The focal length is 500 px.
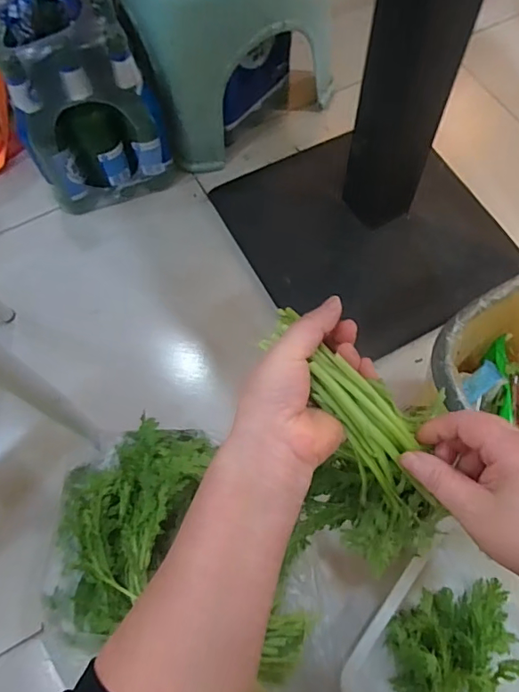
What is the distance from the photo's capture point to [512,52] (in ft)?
3.506

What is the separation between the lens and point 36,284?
0.832 metres

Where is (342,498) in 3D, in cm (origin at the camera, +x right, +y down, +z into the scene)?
(7.2, 13.2, 42.5)

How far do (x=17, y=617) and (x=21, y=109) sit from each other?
0.659 metres

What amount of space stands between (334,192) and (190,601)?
664 millimetres

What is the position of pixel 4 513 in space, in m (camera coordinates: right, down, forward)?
(-0.342, 0.227, 0.690)

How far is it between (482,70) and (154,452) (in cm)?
103.5

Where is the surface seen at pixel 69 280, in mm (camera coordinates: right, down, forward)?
(-309, -105, 853)

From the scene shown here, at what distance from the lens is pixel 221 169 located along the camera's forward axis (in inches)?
36.28

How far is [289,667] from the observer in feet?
1.691

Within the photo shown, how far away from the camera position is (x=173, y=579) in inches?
10.95

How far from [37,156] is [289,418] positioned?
65.5 cm

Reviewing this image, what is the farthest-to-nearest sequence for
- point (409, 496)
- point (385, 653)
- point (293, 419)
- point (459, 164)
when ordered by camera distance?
point (459, 164)
point (385, 653)
point (409, 496)
point (293, 419)

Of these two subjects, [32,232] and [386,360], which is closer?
[386,360]

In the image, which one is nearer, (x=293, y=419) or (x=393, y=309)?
(x=293, y=419)

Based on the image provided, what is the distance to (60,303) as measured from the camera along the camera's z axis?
840 millimetres

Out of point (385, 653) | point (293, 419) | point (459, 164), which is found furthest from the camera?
point (459, 164)

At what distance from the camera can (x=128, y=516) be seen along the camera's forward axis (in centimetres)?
55.4

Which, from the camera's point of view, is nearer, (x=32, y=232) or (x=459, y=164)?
(x=32, y=232)

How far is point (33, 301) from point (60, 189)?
0.606 feet

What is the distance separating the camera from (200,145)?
868mm

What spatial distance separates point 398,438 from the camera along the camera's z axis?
318 mm

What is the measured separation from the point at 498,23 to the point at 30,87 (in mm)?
969
